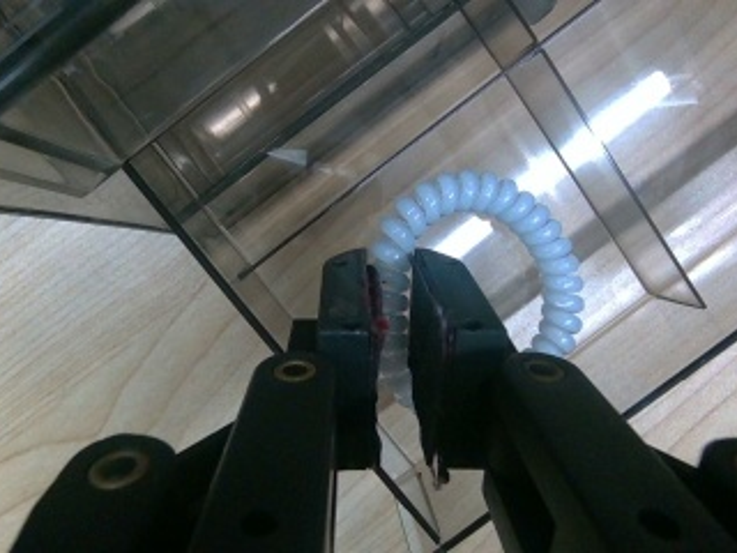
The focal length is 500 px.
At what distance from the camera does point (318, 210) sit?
151 mm

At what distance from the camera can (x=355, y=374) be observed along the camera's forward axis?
81 mm

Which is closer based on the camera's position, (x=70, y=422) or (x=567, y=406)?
(x=567, y=406)

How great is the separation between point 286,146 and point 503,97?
6.6 cm

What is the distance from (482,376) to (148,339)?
4.40 inches

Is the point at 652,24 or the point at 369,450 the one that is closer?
the point at 369,450

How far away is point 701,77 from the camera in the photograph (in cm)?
15.2

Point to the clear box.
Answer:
[201,127]

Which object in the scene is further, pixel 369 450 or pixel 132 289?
pixel 132 289

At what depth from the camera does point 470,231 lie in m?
0.152

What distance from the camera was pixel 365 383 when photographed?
0.082m

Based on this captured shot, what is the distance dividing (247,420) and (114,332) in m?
0.109

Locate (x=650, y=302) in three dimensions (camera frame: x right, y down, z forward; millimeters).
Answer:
(85, 8, 155)

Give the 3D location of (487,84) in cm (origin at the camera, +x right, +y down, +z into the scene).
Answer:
(3.5, -5.7, 15.0)

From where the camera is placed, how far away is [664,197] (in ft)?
0.504

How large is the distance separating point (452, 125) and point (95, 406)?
0.140m

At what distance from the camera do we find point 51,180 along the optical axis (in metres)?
0.063

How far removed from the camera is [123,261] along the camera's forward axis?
0.492 ft
